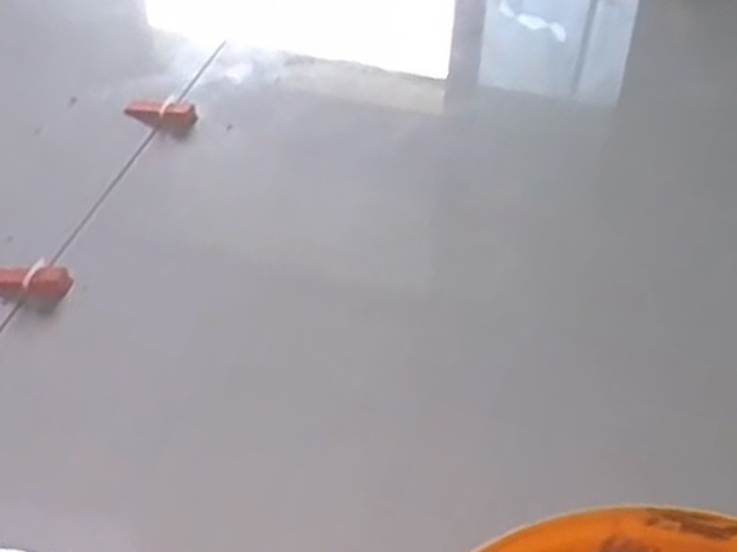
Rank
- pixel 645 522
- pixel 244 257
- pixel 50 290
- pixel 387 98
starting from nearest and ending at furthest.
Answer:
pixel 645 522
pixel 50 290
pixel 244 257
pixel 387 98

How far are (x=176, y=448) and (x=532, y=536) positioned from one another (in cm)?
43.9

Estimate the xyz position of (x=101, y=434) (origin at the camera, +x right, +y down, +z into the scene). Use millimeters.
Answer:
(-202, 120, 768)

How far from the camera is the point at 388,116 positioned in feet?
3.349

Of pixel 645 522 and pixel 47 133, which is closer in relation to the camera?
pixel 645 522

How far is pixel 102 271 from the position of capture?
2.868ft

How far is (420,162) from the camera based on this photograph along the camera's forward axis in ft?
3.218

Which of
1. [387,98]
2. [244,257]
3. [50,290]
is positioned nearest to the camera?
[50,290]

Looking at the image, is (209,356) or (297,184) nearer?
(209,356)

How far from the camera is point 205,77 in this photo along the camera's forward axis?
1.078 m

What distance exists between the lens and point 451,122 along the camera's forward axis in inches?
39.54

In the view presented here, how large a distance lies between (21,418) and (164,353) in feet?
0.449

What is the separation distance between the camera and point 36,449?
738mm

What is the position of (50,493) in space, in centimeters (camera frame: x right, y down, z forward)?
(-22.2, 15.2, 70.8)

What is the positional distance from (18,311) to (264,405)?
21.5cm

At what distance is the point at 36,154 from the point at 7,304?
8.06 inches

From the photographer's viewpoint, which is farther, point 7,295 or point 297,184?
point 297,184

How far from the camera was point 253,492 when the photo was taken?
2.549 ft

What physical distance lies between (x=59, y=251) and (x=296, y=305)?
8.31 inches

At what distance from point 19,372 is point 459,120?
1.573 feet

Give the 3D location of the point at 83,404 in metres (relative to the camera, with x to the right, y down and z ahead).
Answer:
(-0.219, 0.099, 0.781)

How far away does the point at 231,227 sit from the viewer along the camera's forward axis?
938mm

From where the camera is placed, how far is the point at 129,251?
89.6cm
